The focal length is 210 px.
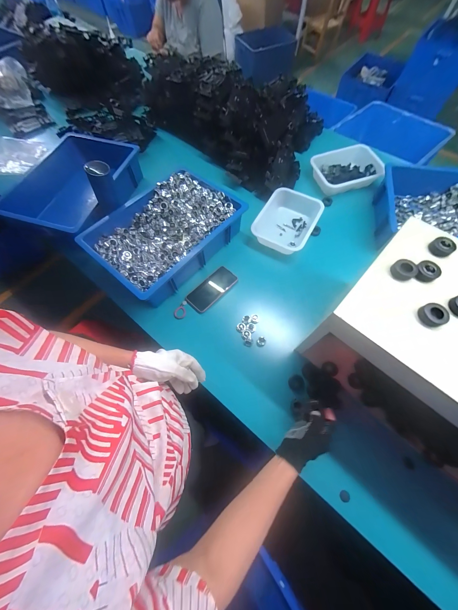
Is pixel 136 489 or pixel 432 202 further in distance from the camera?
pixel 432 202

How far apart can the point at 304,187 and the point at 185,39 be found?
1657 mm

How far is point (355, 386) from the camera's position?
21.87 inches

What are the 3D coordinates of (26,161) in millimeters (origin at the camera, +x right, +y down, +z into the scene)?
(-996, -710, 1055)

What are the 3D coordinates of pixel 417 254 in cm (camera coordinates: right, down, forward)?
(36.3, -9.7, 41.2)

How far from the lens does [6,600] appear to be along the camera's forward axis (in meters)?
0.125

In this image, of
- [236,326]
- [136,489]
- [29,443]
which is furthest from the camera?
[236,326]

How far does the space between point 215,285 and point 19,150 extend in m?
1.298

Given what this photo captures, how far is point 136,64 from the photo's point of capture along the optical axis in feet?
4.152

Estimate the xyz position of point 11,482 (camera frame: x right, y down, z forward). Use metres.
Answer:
(-0.159, 0.130, 0.157)

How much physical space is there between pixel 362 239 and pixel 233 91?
786 millimetres

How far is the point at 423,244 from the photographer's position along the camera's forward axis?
41.8 cm

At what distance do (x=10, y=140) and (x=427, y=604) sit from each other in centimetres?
266.1

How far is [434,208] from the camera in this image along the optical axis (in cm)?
83.5

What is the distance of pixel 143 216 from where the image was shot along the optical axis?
760 mm

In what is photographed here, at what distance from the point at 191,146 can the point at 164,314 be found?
0.873 metres

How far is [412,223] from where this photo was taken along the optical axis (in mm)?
436

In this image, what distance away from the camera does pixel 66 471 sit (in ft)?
0.603

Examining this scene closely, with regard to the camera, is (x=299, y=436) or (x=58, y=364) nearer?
(x=58, y=364)

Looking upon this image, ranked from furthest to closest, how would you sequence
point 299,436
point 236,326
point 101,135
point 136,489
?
1. point 101,135
2. point 236,326
3. point 299,436
4. point 136,489

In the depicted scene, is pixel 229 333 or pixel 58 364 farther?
pixel 229 333

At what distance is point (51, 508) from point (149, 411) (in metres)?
0.207

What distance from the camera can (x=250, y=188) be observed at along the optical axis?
887mm
